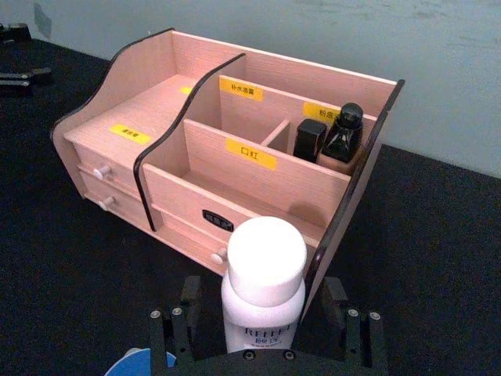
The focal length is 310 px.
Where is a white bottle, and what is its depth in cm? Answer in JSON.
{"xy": [263, 283], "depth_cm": 12.5}
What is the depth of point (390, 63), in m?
0.381
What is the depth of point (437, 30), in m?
0.337
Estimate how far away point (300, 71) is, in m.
0.315
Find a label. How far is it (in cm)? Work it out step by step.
Location: (237, 148)
Edge pixels: (225, 143), (276, 165)
Apparent span = √((276 - 225)² + (165 - 143)²) = 56 px
True span ≈ 5.0 cm
Distance = focal length × true span / apparent span = 310 × 5.0 / 56 = 27.7 cm
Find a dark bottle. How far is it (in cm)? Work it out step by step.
Location: (341, 145)
Edge pixels: (334, 157), (360, 107)
Apparent span = √((360 - 334)² + (157 - 107)²) = 56 px
True span ≈ 4.1 cm
Distance = focal length × true span / apparent span = 310 × 4.1 / 56 = 22.7 cm
